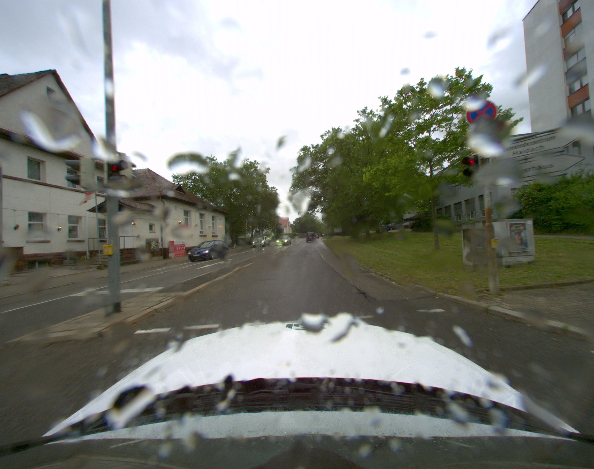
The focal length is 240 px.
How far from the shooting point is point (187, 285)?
272 inches

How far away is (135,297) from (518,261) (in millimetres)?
10746

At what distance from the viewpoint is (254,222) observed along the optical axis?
44.4m

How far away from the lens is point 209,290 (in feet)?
21.6

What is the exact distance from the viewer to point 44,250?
16136 mm

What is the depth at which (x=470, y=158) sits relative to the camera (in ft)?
17.7

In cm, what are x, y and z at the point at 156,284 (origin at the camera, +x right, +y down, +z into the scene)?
(-490, 172, 844)

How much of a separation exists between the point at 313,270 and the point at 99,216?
20.1 m

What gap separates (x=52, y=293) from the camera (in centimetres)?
881

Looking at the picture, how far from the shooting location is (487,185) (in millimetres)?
5136

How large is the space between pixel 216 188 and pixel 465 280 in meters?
33.5

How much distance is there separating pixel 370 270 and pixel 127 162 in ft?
27.8

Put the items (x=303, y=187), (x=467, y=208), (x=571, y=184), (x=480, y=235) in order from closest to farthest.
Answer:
(x=480, y=235) → (x=571, y=184) → (x=303, y=187) → (x=467, y=208)

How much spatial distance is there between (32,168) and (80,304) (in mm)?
16723

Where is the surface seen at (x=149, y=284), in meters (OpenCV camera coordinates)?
(-5.14, 1.71, 8.44)

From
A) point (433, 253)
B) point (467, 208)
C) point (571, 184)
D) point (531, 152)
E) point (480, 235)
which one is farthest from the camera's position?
point (467, 208)

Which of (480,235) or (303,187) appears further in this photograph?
(303,187)

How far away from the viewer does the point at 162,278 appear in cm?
981

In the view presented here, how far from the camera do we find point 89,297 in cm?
710

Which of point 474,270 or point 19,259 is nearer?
point 474,270

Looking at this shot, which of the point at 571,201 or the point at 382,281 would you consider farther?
the point at 571,201

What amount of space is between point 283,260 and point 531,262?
1038 cm

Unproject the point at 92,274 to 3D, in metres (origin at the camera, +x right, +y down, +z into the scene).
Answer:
(-10.95, 2.12, 13.01)
